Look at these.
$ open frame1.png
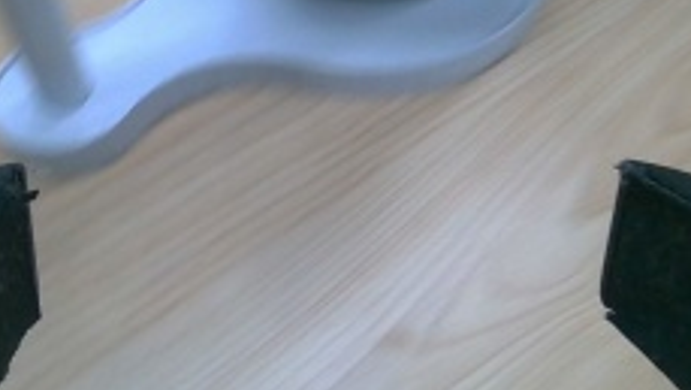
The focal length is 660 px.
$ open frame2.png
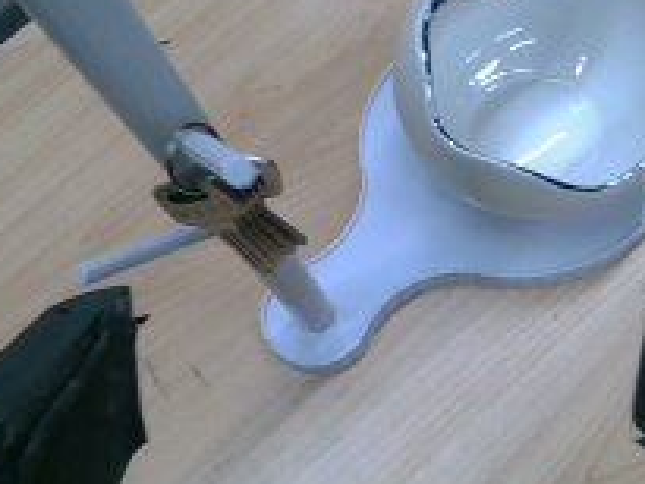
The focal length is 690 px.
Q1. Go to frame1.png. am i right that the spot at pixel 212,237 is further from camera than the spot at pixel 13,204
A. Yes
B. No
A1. A. Yes

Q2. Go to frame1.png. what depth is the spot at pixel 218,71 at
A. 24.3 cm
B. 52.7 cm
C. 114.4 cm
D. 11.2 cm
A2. A. 24.3 cm

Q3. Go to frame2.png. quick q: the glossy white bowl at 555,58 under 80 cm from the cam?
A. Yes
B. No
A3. A. Yes

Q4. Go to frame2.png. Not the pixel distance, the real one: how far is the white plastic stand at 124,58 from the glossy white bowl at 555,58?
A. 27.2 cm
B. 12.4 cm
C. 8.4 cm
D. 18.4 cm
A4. A. 27.2 cm

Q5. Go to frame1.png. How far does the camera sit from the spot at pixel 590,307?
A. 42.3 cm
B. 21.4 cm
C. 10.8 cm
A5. B. 21.4 cm

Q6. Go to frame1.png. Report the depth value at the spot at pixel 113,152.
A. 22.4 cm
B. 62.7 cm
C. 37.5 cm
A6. A. 22.4 cm

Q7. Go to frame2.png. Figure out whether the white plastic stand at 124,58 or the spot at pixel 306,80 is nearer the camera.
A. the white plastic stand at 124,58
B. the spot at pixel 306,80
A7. A. the white plastic stand at 124,58

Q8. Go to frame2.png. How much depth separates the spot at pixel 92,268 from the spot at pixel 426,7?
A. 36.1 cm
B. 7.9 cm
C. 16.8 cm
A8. B. 7.9 cm

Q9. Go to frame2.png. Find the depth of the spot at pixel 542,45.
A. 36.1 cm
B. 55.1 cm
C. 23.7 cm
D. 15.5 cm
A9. A. 36.1 cm

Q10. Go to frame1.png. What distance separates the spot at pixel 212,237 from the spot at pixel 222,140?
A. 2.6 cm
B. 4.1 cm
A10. B. 4.1 cm

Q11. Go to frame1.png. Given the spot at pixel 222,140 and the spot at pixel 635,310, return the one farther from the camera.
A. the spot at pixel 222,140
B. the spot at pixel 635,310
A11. A. the spot at pixel 222,140

